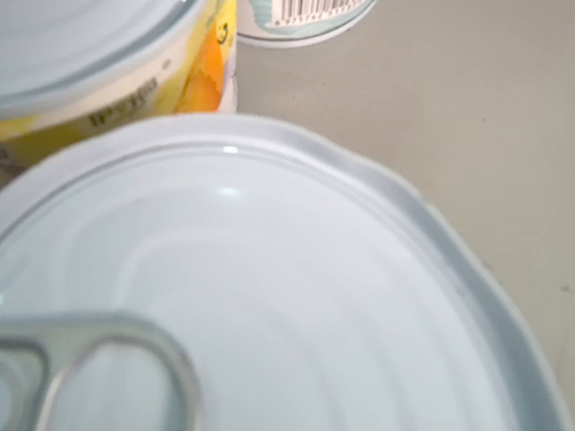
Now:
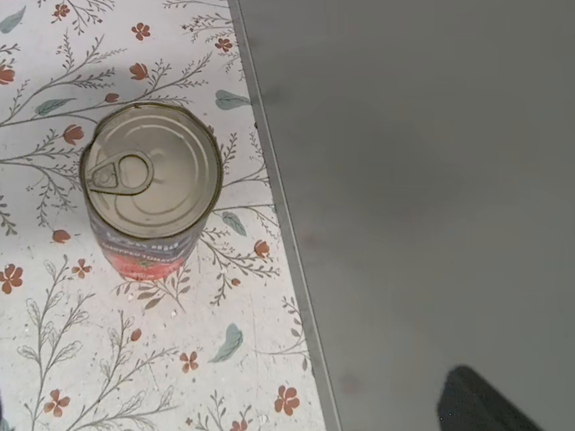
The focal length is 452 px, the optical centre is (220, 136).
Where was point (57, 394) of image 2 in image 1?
out of view
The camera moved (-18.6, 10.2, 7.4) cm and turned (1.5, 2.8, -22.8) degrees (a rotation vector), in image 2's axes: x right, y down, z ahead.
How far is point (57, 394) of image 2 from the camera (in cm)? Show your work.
In image 1: out of view, so can't triangulate
Depth by eye ~ 27.7 cm
